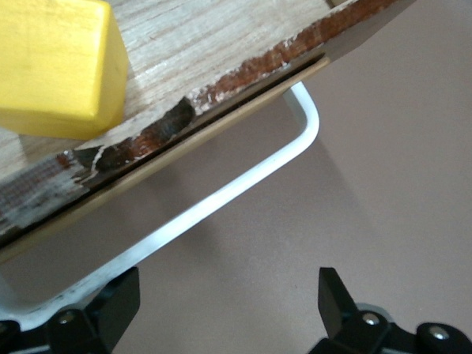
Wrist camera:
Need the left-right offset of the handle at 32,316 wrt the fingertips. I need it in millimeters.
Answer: Left by 72 millimeters
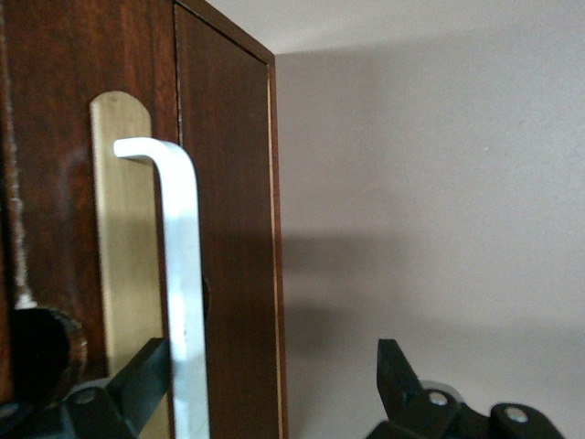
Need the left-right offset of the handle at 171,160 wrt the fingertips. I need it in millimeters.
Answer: Left by 38 millimeters
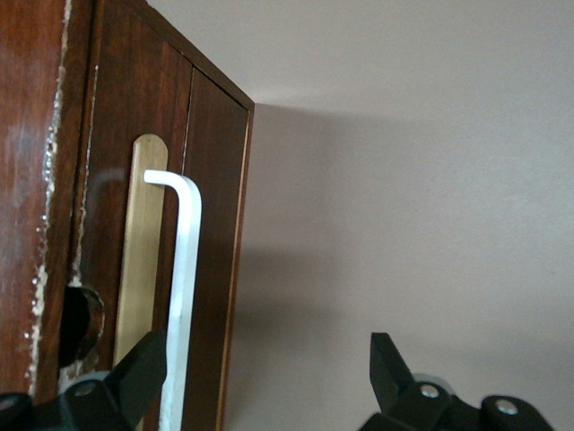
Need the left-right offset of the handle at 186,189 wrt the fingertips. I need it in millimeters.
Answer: Left by 46 millimeters
